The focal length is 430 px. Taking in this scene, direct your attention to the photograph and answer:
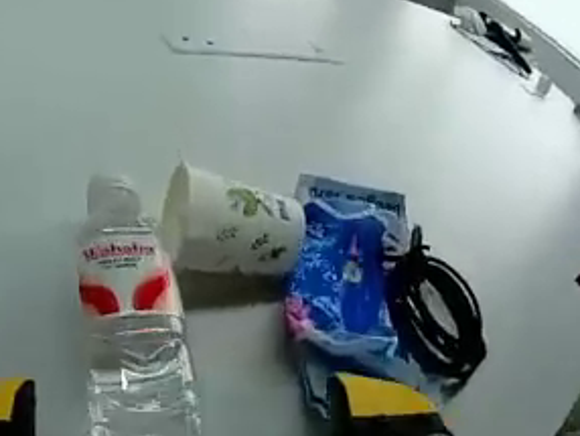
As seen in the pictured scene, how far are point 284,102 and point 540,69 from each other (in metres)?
2.41

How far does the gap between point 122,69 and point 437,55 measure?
31.44 inches

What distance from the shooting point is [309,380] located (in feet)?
0.79

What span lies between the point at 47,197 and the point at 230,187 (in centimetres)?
13.5

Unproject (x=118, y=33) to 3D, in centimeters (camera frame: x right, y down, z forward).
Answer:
(-20.9, -23.7, 47.6)

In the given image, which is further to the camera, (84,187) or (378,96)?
(378,96)

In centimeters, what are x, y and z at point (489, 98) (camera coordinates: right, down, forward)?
(47.0, -25.6, 87.8)

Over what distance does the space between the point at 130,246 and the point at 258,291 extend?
106mm

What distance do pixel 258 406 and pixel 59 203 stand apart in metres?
0.19

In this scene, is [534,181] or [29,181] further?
[534,181]

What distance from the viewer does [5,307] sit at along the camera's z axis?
204 mm

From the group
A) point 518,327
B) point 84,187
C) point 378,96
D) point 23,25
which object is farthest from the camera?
point 378,96

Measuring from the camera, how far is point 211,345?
0.25m

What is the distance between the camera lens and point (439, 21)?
4.472ft

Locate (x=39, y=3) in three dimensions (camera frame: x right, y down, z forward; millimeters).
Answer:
(-341, -311, 477)

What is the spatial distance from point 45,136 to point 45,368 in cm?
20.3

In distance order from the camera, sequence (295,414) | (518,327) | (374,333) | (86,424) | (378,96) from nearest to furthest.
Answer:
(86,424), (295,414), (374,333), (518,327), (378,96)

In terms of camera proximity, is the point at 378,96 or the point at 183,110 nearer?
the point at 183,110

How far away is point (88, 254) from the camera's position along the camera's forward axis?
199mm

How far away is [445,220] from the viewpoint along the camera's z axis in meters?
0.44

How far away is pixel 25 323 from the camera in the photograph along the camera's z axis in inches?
8.03

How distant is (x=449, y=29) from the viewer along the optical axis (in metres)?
1.32

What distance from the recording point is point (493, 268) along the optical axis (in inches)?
16.48
